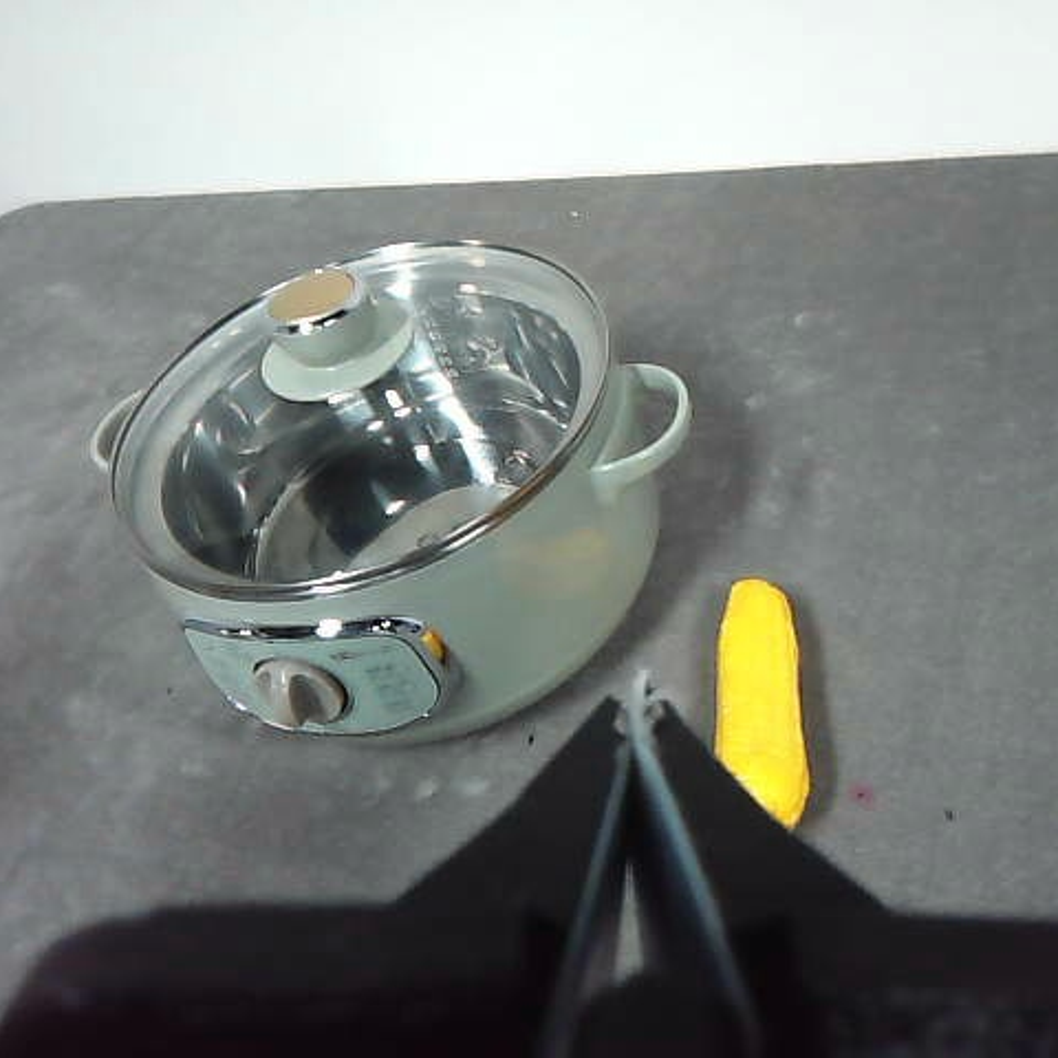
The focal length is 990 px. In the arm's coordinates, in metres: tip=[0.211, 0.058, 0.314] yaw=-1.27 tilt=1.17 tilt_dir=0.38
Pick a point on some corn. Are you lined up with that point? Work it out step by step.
Corn: pixel (761, 695)
Spot straight below the gripper: below the picture
Error right in the picture ≈ 0.010 m
Error up in the picture ≈ 0.190 m
Picture right, in the arm's axes = (cos(yaw), sin(yaw)) = (cos(-1.27), sin(-1.27)) = (0.296, -0.955)
Picture up, in the arm's axes = (-sin(yaw), cos(yaw)) = (0.955, 0.296)
Move = error right * picture right + error up * picture up = 0.010 * (0.296, -0.955) + 0.190 * (0.955, 0.296) = (0.184, 0.047) m
New position = tip + move = (0.211, 0.058) + (0.184, 0.047) = (0.395, 0.105) m
Length of the move = sqrt(0.184^2 + 0.047^2) = 0.190 m
Lined up (within 0.02 m)? 0.190 >= 0.02, so no
